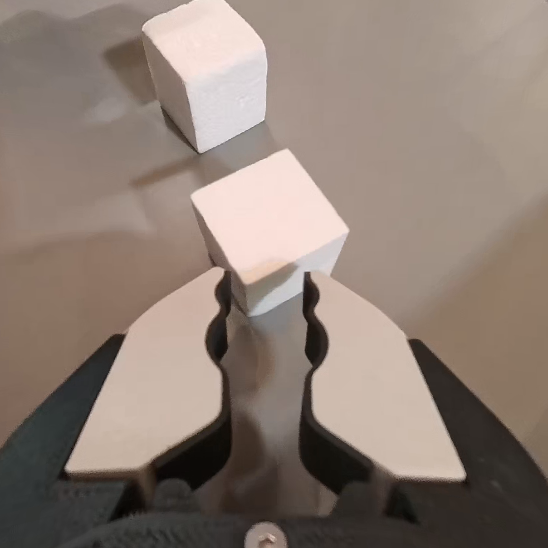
The grey table seen at <469, 103> sits twenty-five centimetres from the camera.
Pixel <267, 17> sits twenty-eight centimetres from the camera.
Pixel <376, 2> sits twenty-nine centimetres from the camera.
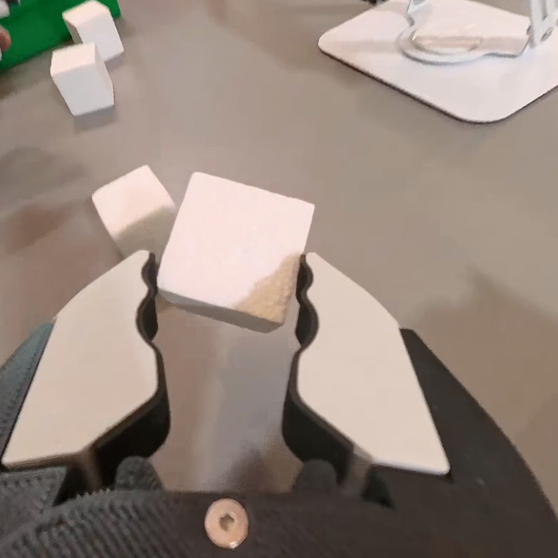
The grey table seen at <402, 219> sits twenty-eight centimetres from the camera.
Pixel <465, 44> sits thirty-seven centimetres from the camera.
Pixel <436, 467> sits seven centimetres from the camera.
